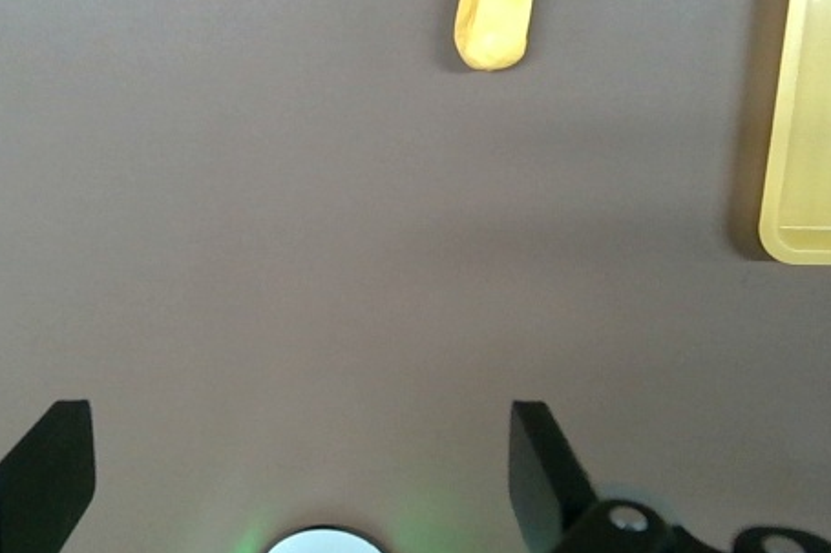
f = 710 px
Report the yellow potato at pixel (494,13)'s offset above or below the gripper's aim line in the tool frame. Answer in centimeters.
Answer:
The up/down move of the end effector in its own frame that lines it up with the yellow potato at pixel (494,13) is 15.8 cm up.
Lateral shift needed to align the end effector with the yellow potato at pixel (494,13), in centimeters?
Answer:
12.3 cm right, more or less.
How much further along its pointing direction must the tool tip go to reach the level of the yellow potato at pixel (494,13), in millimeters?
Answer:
The yellow potato at pixel (494,13) is 399 mm ahead.
